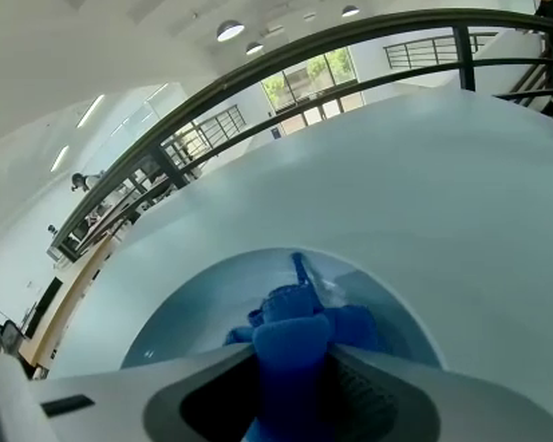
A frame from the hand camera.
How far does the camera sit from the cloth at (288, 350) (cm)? Depth: 8 cm.
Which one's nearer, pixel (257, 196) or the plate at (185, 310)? The plate at (185, 310), by the look of it.
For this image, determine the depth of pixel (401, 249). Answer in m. The depth is 0.15 m.
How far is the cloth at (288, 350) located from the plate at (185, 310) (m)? It's about 0.15 m.
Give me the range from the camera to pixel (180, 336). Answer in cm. It's 17 cm away.
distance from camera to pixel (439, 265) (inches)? It's about 5 in away.
